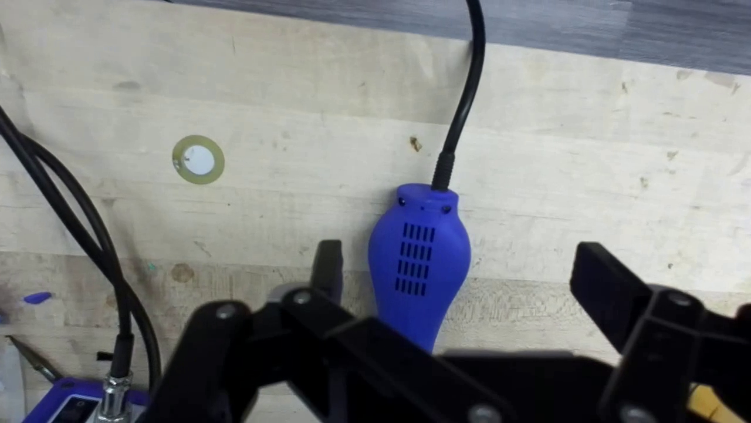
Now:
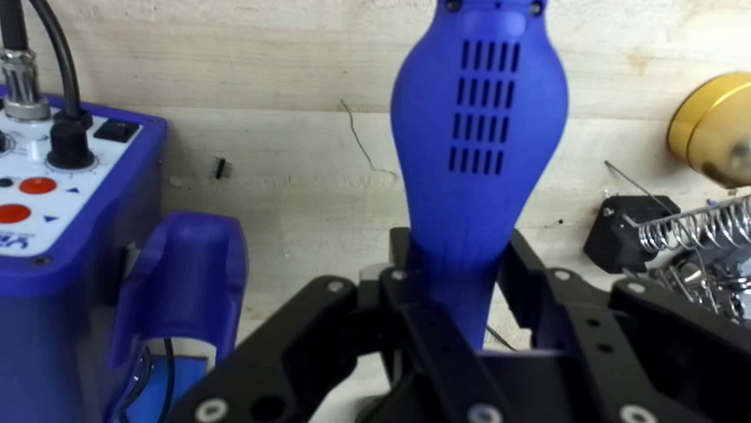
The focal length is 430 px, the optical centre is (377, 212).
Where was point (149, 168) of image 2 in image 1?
out of view
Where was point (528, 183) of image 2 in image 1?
moved
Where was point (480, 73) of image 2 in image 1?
moved
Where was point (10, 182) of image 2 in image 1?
out of view
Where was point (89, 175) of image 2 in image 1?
out of view
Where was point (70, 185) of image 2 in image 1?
out of view
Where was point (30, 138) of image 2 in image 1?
out of view
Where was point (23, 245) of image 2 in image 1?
out of view
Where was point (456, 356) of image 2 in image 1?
on the gripper
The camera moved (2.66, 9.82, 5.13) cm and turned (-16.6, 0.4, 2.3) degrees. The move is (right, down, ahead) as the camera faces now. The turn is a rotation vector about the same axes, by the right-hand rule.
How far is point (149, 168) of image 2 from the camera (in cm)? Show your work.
Same point in image 1: out of view, so can't triangulate
Estimated depth ≈ 22.6 cm
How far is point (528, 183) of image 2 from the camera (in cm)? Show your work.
Same point in image 1: it moved, so can't triangulate
Estimated depth ≈ 13.7 cm
